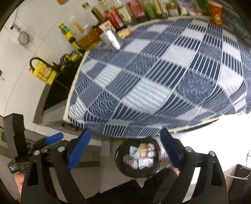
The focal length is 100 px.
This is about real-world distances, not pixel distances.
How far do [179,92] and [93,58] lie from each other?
0.382 m

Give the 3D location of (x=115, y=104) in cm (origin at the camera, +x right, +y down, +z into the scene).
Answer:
(-2.0, 0.1, 21.3)

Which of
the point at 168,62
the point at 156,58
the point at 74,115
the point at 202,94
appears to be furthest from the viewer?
the point at 74,115

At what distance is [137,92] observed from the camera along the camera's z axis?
201 mm

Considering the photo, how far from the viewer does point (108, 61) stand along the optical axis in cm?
31.3

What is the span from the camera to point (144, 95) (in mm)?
190

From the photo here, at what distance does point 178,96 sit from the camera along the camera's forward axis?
0.523ft

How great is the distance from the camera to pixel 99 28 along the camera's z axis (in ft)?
1.171

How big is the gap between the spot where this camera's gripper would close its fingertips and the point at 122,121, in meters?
0.155

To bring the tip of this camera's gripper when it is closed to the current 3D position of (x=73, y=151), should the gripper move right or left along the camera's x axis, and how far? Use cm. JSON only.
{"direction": "left", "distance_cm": 4.7}

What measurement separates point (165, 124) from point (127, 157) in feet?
1.127

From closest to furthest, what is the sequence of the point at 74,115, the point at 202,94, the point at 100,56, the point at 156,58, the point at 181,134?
the point at 202,94 → the point at 156,58 → the point at 74,115 → the point at 100,56 → the point at 181,134

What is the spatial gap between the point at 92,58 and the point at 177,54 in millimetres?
355

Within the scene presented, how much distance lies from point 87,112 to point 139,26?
17.33 inches

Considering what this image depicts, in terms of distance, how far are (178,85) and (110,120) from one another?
19.4cm

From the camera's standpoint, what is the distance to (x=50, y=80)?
0.608 meters

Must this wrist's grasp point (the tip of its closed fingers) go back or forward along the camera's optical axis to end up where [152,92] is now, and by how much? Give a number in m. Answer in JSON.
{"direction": "forward", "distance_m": 0.057}

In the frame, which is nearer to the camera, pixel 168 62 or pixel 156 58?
pixel 168 62

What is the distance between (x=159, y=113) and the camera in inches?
8.03

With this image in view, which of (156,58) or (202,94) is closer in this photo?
(202,94)

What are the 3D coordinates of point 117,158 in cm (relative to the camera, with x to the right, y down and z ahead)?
(-3.9, 30.8, 48.2)

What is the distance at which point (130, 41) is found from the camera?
1.029 feet

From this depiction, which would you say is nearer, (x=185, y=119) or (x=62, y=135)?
(x=62, y=135)

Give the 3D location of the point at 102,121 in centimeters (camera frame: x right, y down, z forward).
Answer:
(-6.9, 5.7, 29.6)

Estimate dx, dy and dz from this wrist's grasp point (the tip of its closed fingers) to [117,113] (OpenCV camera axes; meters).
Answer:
(-0.016, -0.014, 0.090)

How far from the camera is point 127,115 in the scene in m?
0.222

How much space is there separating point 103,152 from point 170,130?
38.56 inches
